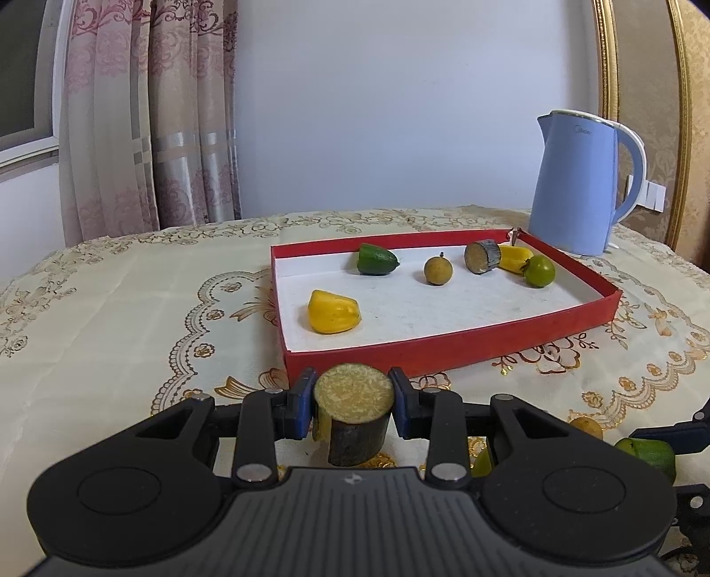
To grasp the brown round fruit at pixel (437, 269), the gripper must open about 3 centimeters.
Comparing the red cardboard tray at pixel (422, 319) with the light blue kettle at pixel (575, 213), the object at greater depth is the light blue kettle.
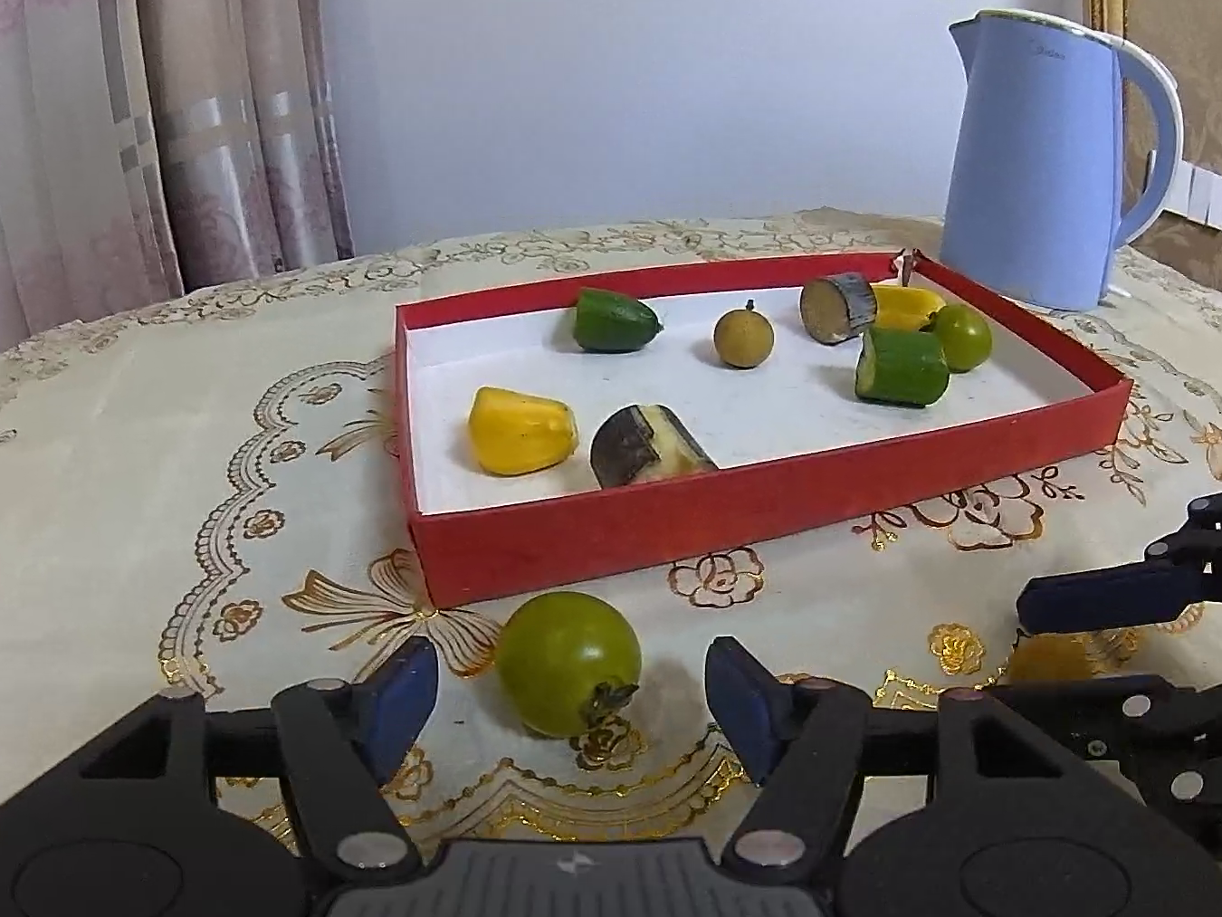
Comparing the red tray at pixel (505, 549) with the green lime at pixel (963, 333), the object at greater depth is the green lime.
